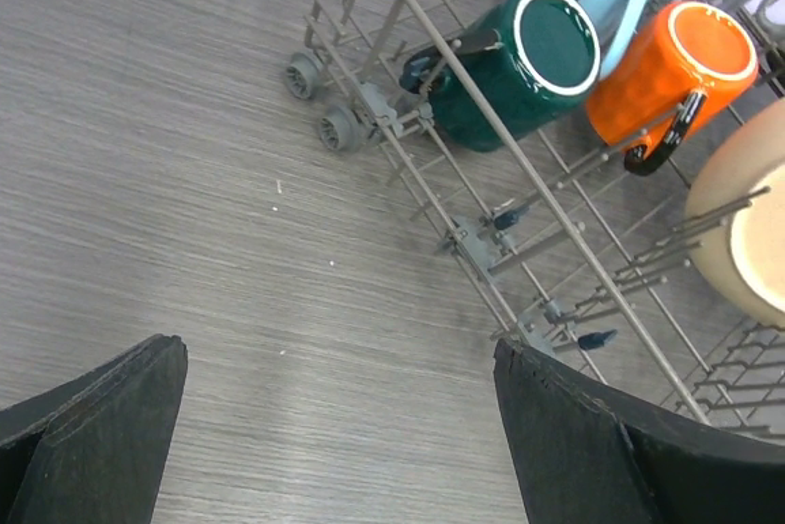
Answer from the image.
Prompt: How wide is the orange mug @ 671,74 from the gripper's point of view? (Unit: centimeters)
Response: about 7.9 cm

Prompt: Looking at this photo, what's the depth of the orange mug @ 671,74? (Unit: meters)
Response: about 0.366 m

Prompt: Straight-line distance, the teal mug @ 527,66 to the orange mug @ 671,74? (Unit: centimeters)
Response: about 12.9 cm

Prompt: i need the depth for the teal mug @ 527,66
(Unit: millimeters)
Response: about 315 mm

